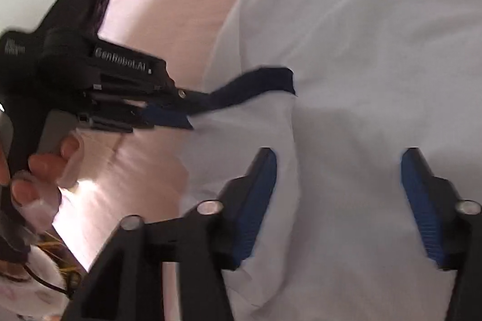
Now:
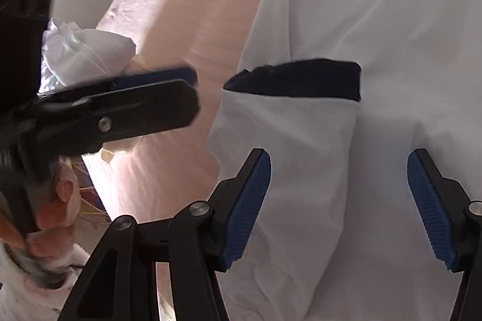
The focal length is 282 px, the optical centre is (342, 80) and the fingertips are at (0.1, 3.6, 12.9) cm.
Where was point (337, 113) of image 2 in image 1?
[287, 119]
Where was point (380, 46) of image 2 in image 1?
[312, 65]
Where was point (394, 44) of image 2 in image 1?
[322, 63]
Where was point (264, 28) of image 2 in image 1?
[220, 63]
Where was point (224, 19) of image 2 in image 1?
[181, 59]
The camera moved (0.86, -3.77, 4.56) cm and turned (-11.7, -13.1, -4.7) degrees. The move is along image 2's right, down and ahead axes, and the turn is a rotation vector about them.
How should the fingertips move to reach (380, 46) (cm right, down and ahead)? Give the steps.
Match in image 1: (312, 65)
Lens distortion: small
Without the rotation = (312, 65) rotated by (11.7, 13.1, 4.7) degrees = (381, 6)
Parallax in y = 6 − 46 = -40 px
Pixels from centre = 6 − 80 = -74 px
Depth = (focal length × move down − pixels from centre × move ahead) / parallax = (282 × (-3.77) − (-74) × 4.56) / (-40) = (-1063.14 − (-337.44)) / (-40) = -725.7 / (-40) = 18.1 cm
Right of the camera = (x − centre x) × depth / focal length = (380 − 342) × 18.1 / 282 = 2.4 cm
Down from the camera = (y − centre y) × depth / focal length = (46 − 80) × 18.1 / 282 = -2.2 cm
Offset = (right, down, depth) − fingertips = (2.4, -2.2, 18.1) − (0.1, 3.6, 12.9) = (2.3, -5.8, 5.2) cm
Between the fingers? no
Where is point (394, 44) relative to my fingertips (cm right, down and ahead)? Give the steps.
Match in image 1: (322, 63)
Lens distortion: small
Without the rotation = (322, 63) rotated by (11.7, 13.1, 4.7) degrees = (391, 4)
Parallax in y = 4 − 44 = -40 px
Pixels from centre = 4 − 80 = -76 px
Depth = (focal length × move down − pixels from centre × move ahead) / parallax = (282 × (-3.77) − (-76) × 4.56) / (-40) = (-1063.14 − (-346.56)) / (-40) = -716.58 / (-40) = 17.9 cm
Right of the camera = (x − centre x) × depth / focal length = (394 − 342) × 17.9 / 282 = 3.3 cm
Down from the camera = (y − centre y) × depth / focal length = (44 − 80) × 17.9 / 282 = -2.3 cm
Offset = (right, down, depth) − fingertips = (3.3, -2.3, 17.9) − (0.1, 3.6, 12.9) = (3.2, -5.9, 5.0) cm
Between the fingers? no
